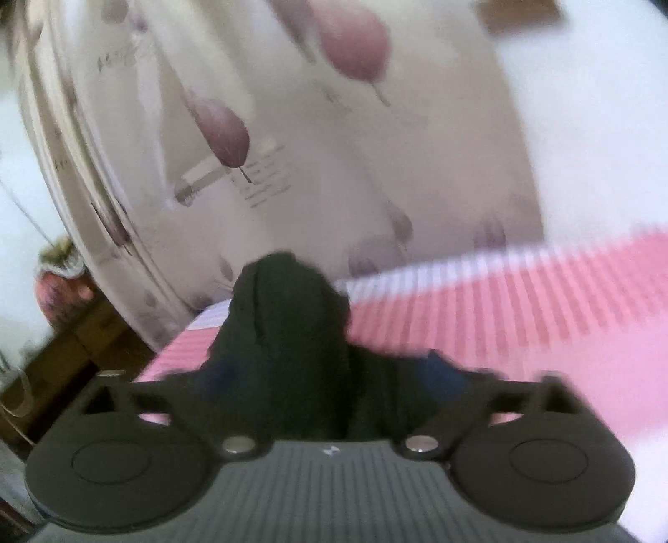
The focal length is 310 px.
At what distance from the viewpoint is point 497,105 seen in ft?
1.19

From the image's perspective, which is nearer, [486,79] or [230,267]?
[486,79]

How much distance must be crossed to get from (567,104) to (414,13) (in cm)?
26.2

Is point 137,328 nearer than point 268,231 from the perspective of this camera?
No

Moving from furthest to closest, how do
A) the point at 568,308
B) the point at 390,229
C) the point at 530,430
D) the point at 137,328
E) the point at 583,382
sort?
the point at 137,328 → the point at 390,229 → the point at 568,308 → the point at 583,382 → the point at 530,430

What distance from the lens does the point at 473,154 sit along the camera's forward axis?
1.369 feet

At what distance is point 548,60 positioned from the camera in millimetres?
294

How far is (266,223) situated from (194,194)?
0.775 ft

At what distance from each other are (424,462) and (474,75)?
0.48 metres

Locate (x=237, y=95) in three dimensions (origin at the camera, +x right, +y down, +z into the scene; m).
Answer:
(-0.165, -0.318, 0.465)

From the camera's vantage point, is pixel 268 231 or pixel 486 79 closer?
pixel 486 79

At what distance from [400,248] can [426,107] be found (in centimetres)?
25.5

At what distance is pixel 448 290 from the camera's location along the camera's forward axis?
0.45m

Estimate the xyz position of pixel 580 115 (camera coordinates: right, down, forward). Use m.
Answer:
(0.376, -0.246, 0.316)

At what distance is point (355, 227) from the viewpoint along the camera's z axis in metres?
0.57

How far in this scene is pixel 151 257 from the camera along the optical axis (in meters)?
0.80

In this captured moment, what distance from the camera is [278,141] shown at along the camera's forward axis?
51.4cm

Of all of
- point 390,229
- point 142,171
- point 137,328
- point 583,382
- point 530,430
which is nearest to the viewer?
point 530,430

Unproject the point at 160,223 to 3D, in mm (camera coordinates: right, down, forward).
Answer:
(-464, -149, 750)

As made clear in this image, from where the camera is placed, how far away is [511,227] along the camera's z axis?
45.8 centimetres

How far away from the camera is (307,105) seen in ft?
1.54

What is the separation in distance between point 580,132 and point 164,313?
1357mm

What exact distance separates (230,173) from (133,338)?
85.2 centimetres
